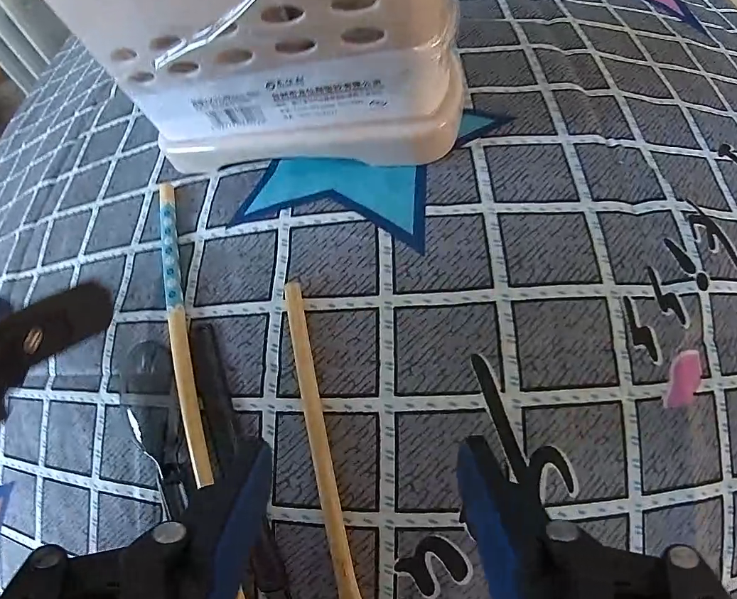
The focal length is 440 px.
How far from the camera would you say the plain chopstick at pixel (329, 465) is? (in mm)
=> Depth: 139 millimeters.
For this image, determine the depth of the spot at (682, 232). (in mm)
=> That's 150 millimeters.
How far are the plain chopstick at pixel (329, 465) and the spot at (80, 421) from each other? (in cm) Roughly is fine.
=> It's about 12 centimeters.
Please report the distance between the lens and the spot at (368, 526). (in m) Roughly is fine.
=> 0.13 meters from the camera.
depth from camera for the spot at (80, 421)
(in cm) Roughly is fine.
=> 17 centimeters from the camera.
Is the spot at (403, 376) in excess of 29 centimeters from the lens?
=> No
